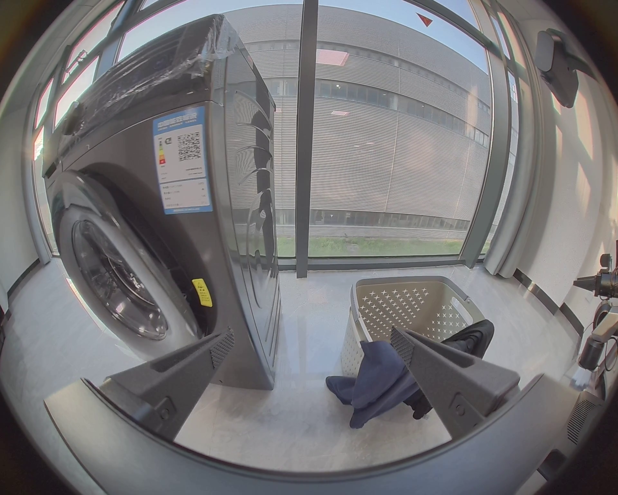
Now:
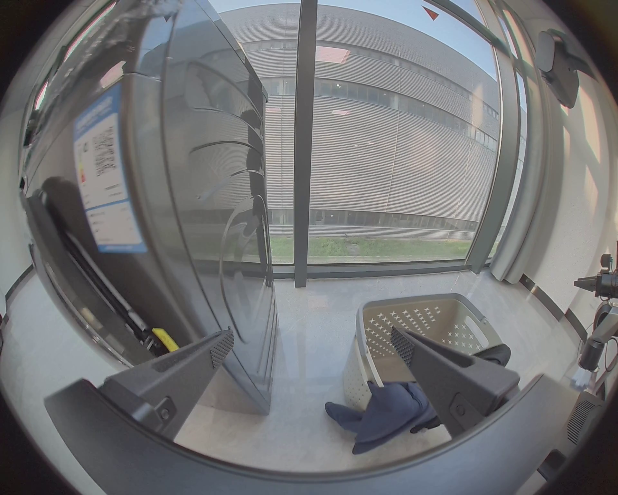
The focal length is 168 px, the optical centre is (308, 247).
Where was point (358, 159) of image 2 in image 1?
[354, 159]
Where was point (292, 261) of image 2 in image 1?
[293, 255]
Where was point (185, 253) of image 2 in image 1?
[230, 220]
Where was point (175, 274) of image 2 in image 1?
[225, 231]
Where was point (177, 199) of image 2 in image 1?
[228, 184]
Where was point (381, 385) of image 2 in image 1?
[371, 342]
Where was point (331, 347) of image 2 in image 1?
[330, 330]
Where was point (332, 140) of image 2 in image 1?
[330, 142]
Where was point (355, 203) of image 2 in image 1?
[352, 200]
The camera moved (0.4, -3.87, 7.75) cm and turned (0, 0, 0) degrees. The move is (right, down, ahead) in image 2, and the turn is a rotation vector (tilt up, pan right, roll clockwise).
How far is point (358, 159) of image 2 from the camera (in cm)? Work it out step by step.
Same point in image 1: (354, 159)
Lens distortion: too large to triangulate
Depth ≈ 77.3 cm
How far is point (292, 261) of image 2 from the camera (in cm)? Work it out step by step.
Same point in image 1: (293, 255)
Lens distortion: small
Corrected for the turn = (293, 255) rotated by (0, 0, 0) degrees = (293, 255)
Shift in y = 255 - 261 = -6 px, too small to triangulate
Depth ≈ 101.3 cm
